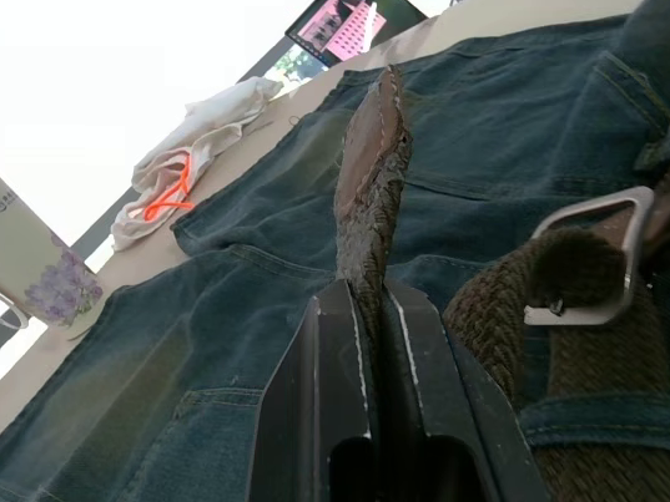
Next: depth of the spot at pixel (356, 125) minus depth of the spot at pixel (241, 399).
-10.9 centimetres, approximately.
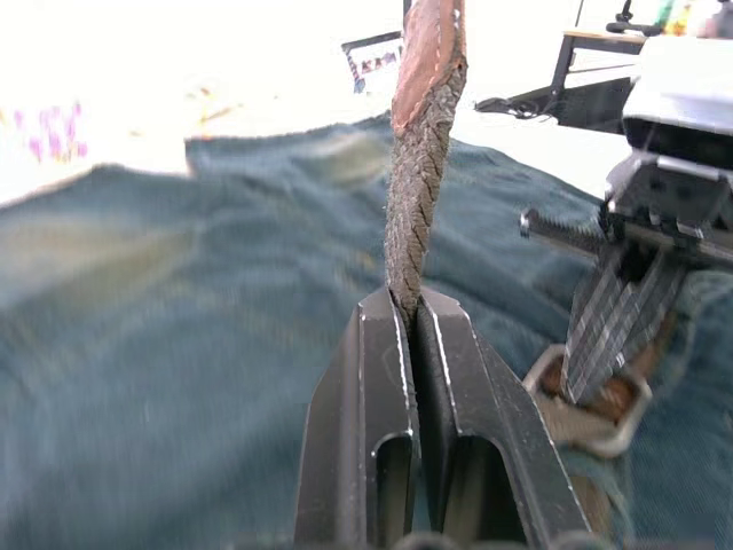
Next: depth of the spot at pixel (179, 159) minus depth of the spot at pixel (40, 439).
27.9 centimetres, approximately.
